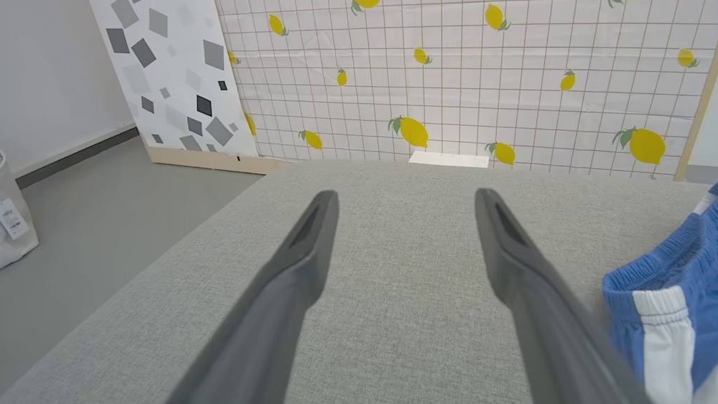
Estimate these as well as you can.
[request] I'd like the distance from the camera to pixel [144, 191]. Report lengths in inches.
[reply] Approximately 54.1 inches.
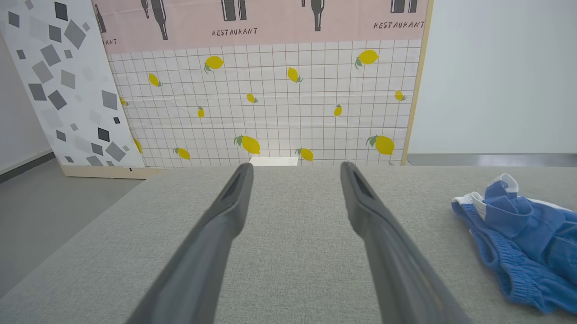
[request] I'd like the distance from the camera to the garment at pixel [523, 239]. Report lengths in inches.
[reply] Approximately 8.5 inches.
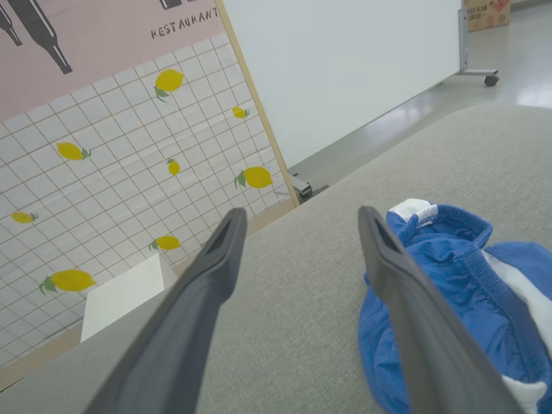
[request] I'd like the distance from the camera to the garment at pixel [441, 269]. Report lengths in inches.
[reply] Approximately 8.6 inches.
